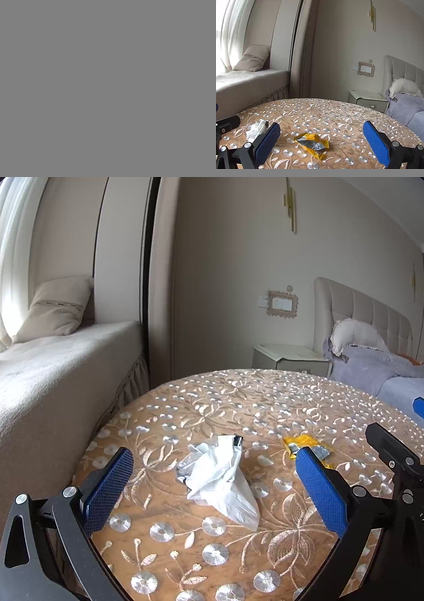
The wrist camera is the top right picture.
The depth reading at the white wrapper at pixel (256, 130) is 19 cm.
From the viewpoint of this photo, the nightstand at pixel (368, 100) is 109 cm away.
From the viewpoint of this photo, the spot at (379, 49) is 130 cm away.
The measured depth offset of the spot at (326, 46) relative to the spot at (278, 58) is 35 cm.
